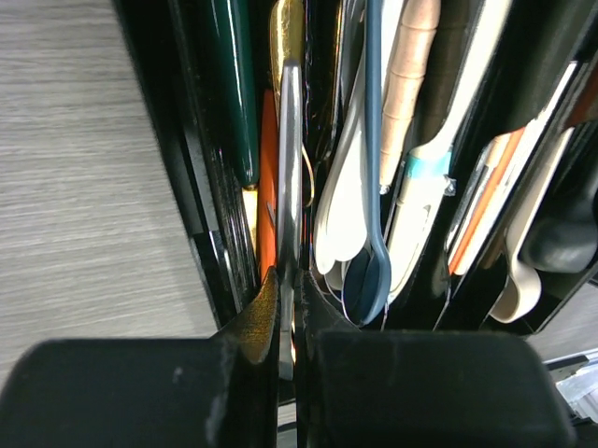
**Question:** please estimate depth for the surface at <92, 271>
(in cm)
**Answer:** 18.8 centimetres

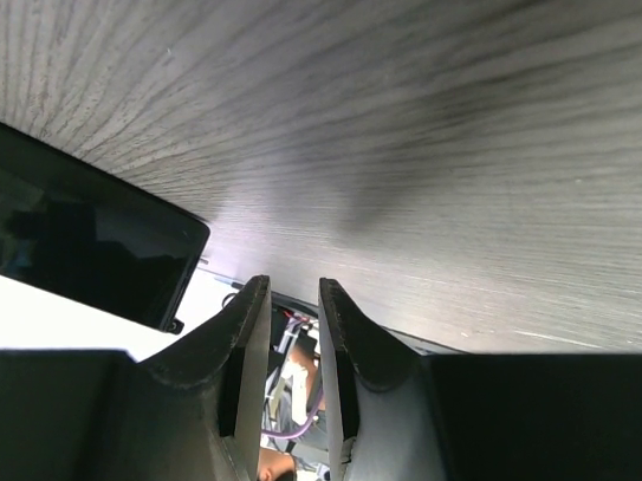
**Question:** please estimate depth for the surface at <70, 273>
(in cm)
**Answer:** 18.6 centimetres

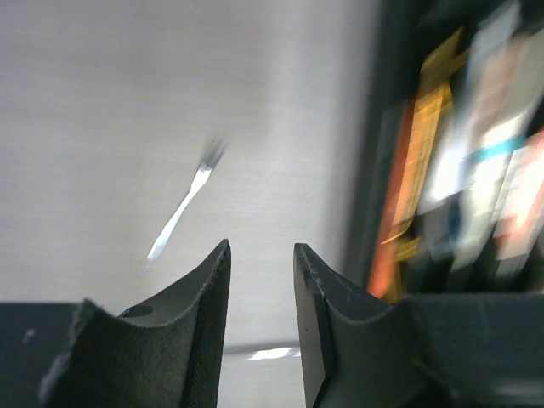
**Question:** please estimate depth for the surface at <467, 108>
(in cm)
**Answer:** 26.9 centimetres

